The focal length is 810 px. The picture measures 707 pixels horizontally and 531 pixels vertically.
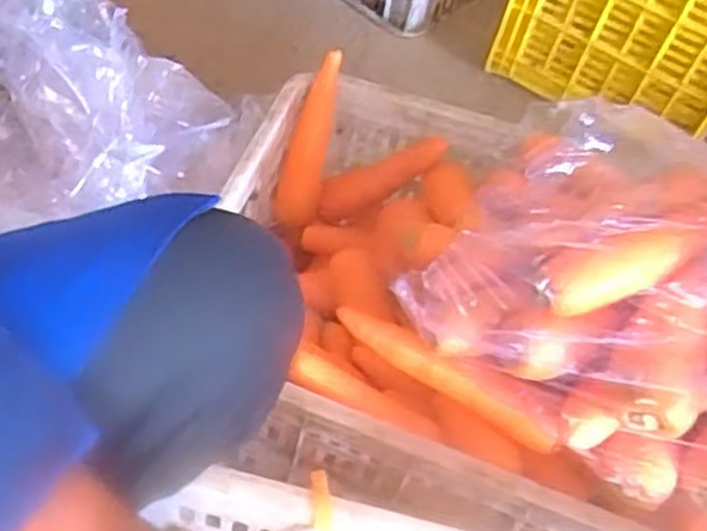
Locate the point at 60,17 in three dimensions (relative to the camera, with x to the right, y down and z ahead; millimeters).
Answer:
(-277, -235, 719)

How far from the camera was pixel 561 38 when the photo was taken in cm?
114.9

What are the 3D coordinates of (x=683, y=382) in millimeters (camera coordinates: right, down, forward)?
(184, 64, 517)

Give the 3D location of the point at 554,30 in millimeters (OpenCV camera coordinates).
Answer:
(267, -323, 1146)

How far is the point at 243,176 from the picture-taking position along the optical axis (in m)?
0.734

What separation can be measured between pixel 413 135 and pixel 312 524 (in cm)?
44.5

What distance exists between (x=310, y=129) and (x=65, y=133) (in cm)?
24.6

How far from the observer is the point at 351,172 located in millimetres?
870

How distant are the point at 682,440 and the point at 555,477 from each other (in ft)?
0.354

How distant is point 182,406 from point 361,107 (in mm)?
494

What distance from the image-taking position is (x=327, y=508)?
502 millimetres

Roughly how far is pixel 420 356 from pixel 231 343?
9.02 inches

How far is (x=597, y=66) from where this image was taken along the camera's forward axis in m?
1.146

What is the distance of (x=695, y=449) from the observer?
0.541 metres

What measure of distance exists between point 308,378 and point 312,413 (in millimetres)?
26

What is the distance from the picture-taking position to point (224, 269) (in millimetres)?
446

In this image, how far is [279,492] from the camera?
50.0 cm

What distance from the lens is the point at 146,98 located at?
807 millimetres
